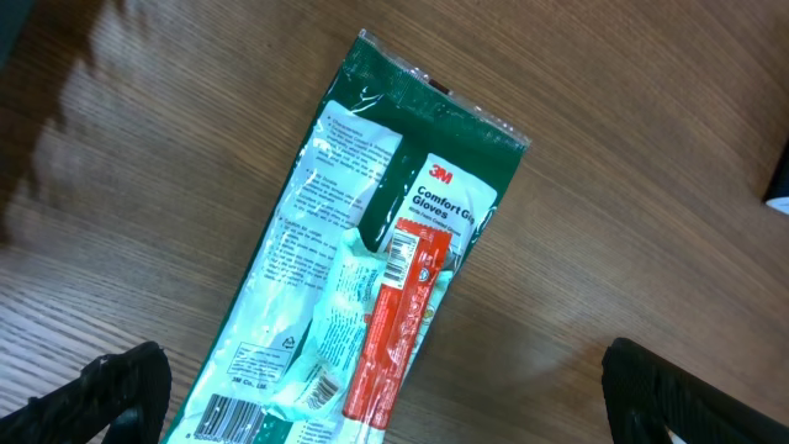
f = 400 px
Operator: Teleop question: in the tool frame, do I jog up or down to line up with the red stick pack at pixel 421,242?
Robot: down
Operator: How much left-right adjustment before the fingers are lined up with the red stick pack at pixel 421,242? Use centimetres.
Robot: right 1.4
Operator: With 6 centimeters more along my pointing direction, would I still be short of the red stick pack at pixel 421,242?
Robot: yep
